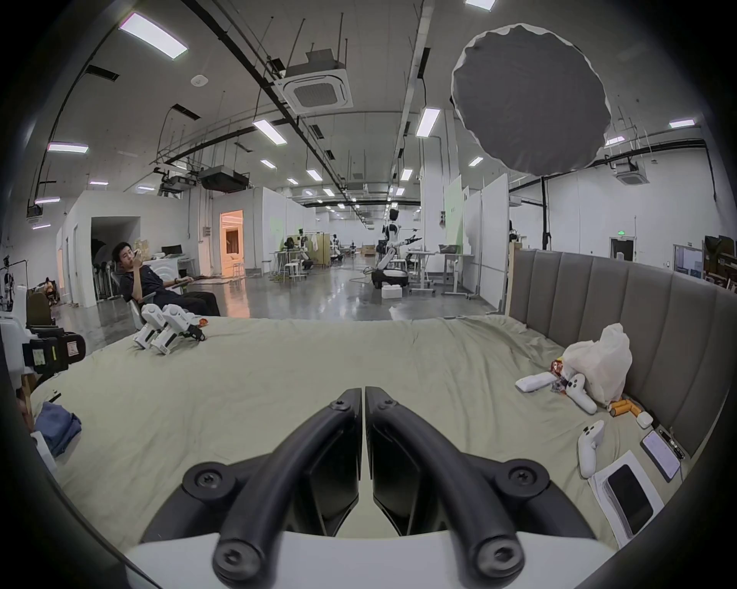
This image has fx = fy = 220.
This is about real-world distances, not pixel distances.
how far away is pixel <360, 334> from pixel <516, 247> ~88 cm
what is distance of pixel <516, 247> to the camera 93 cm, roughly.
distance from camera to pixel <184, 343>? Close to 70 cm.
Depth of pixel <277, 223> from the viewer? About 683 cm.
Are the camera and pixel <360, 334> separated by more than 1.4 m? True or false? False
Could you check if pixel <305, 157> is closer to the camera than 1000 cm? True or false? True
